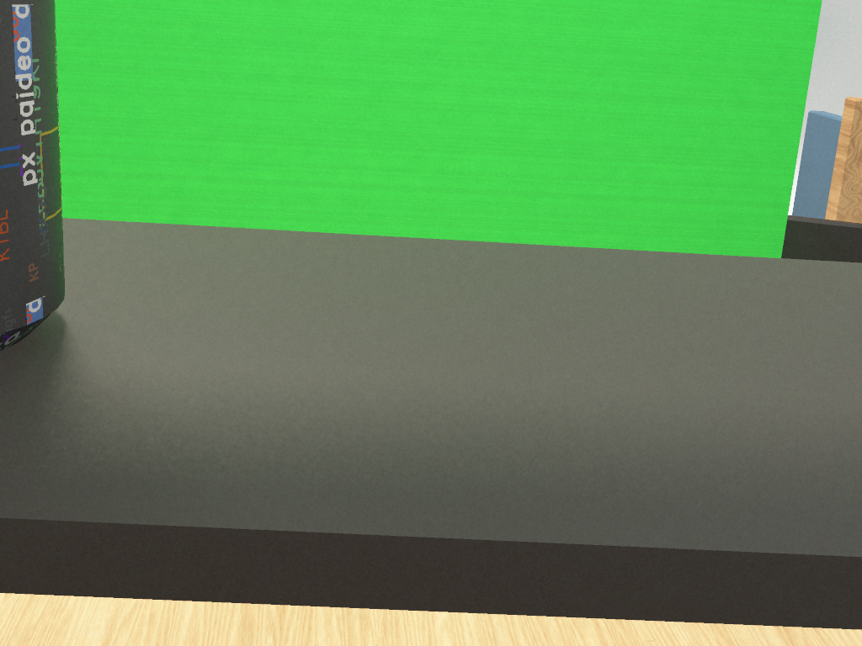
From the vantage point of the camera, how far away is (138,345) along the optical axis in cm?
21.6

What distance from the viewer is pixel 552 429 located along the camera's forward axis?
188 mm

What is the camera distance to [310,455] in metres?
0.172

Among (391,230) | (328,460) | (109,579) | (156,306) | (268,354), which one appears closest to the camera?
(109,579)

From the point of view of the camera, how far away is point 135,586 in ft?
0.492

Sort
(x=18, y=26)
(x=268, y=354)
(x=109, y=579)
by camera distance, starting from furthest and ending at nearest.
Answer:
(x=268, y=354) → (x=18, y=26) → (x=109, y=579)

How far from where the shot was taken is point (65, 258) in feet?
0.904

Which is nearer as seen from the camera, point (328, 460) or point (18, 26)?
point (328, 460)

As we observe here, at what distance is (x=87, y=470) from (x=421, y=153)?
735 mm

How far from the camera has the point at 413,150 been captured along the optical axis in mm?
878

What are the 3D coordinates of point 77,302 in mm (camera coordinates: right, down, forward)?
(-77, -4, 241)

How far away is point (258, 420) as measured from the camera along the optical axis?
18.4 centimetres

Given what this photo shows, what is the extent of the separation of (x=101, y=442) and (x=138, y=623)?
0.477 meters

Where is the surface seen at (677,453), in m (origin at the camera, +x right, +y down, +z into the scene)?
(0.040, 0.021, 0.182)

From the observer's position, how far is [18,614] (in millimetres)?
614

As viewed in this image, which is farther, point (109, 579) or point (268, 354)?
point (268, 354)

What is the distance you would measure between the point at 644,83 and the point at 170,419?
29.78 inches

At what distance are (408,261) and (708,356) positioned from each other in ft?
0.304

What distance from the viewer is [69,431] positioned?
0.175m

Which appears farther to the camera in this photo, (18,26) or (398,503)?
(18,26)

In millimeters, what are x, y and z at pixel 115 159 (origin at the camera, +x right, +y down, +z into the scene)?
(-244, -127, 859)

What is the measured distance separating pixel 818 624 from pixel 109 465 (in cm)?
10.4

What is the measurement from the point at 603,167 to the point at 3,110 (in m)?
0.742
